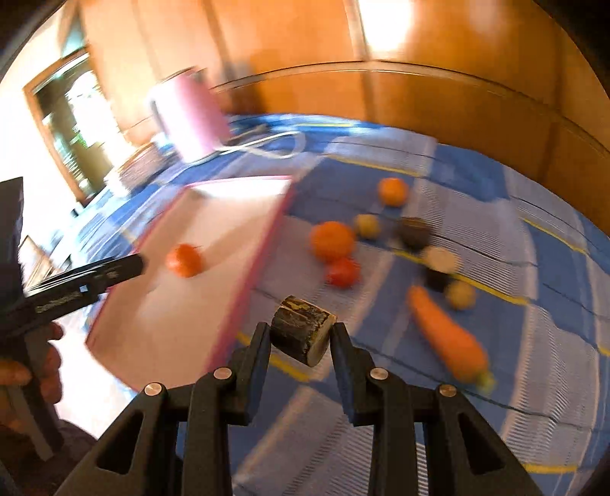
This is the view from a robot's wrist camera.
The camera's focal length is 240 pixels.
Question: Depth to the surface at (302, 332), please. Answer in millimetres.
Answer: Around 107 millimetres

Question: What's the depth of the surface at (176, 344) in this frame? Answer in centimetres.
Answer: Around 20.3 centimetres

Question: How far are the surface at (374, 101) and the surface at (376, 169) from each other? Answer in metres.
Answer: Around 0.198 metres

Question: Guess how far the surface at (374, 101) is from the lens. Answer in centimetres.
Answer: Around 38.1 centimetres

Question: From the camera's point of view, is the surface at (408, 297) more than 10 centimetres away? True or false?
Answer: True

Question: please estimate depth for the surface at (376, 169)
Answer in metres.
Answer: Around 0.335 metres

